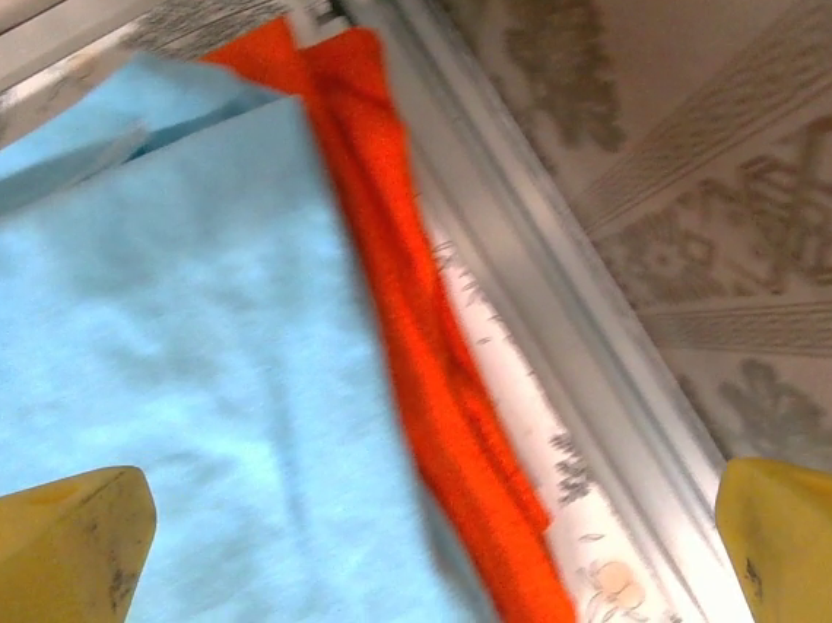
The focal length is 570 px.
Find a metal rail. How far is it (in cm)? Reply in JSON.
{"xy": [569, 288], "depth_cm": 22.5}
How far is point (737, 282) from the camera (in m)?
0.139
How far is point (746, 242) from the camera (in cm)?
12.8
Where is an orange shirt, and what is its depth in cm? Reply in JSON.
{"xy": [424, 346], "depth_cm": 16.1}
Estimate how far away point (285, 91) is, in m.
0.160
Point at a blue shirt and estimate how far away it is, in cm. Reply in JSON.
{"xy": [146, 331], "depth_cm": 14.5}
